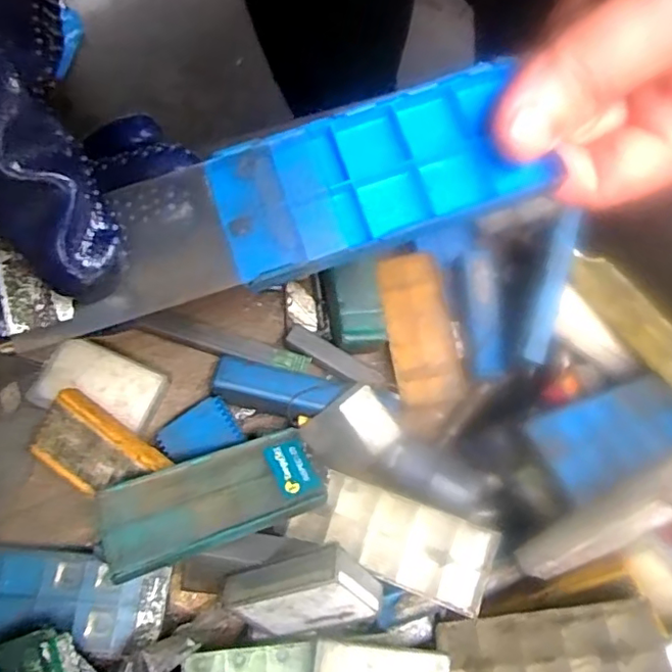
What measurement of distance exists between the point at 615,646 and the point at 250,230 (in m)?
0.228

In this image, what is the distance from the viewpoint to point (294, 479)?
28.0 centimetres

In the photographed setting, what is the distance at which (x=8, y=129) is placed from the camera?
149 millimetres

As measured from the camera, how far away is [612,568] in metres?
0.271

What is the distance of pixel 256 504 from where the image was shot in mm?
273

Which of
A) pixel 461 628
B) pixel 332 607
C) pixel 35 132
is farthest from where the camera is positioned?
pixel 461 628

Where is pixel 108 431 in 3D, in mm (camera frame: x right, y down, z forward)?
(-110, 46, 287)

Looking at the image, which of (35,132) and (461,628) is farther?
(461,628)

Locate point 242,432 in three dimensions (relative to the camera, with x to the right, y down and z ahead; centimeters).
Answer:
(-5.0, 5.1, 31.5)

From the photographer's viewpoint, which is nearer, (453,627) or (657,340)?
(453,627)

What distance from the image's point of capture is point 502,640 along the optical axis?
27.2 centimetres

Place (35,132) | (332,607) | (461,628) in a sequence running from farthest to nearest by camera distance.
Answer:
(461,628), (332,607), (35,132)

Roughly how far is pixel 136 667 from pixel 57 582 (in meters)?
0.055

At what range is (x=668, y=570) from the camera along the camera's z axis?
27.3cm

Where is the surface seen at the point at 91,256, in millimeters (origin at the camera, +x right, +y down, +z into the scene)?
(-68, -22, 165)

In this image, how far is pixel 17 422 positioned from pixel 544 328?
28.4 centimetres

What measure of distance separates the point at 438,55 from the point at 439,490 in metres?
0.522

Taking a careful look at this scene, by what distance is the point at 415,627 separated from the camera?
28.9cm

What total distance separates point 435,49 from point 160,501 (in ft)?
1.850

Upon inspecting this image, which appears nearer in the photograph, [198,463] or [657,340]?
[198,463]

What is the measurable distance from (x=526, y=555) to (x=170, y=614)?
16.9cm

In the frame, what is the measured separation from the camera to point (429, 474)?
300 mm

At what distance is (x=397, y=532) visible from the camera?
0.282 metres
